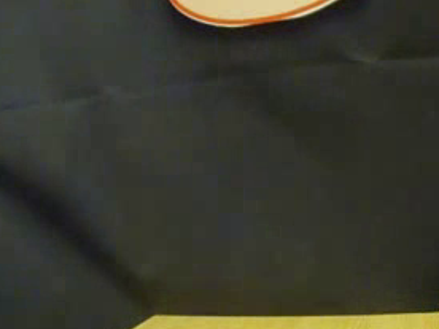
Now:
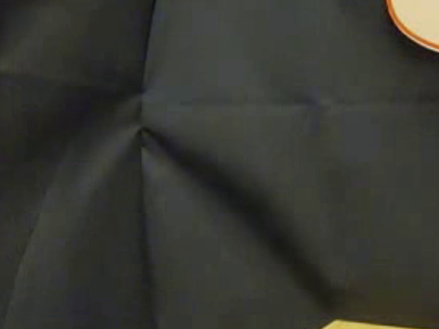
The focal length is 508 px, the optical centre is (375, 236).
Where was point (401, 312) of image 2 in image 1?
[219, 300]
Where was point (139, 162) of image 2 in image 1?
out of view
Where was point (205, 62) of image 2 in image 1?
out of view
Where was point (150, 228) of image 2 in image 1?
out of view
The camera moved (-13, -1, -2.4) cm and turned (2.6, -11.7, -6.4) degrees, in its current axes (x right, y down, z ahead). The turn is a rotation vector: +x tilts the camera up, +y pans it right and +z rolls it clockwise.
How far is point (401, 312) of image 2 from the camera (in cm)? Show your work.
Same point in image 1: (219, 300)
Lens distortion: too large to triangulate
Estimated depth: about 69.3 cm
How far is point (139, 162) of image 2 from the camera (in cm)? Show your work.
Same point in image 1: out of view, so can't triangulate
Estimated depth: about 63.4 cm
